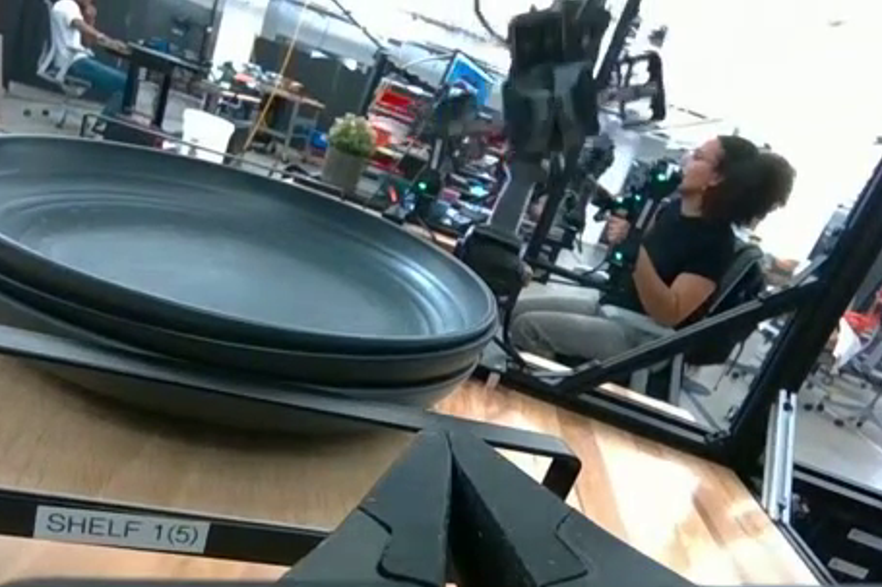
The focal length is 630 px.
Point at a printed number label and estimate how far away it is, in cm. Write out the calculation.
Location: (70, 525)
Edge pixels: (35, 521), (206, 538)
Size in the image = sqrt((206 - 35)^2 + (538 - 521)^2) = 172 px
Physical size: about 3.7 cm
Distance = focal length * physical size / size in the image = 630 * 3.7 / 172 = 13.6 cm
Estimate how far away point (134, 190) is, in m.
0.283
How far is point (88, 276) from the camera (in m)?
0.148
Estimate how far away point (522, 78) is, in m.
0.533
